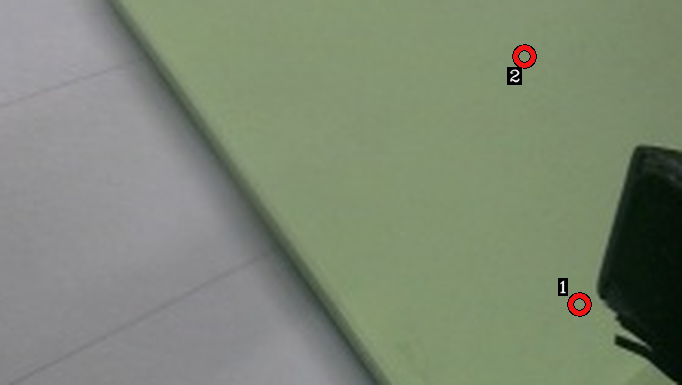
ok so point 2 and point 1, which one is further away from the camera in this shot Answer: Point 2.
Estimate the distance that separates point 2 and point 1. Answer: Approx. 11.4 centimetres.
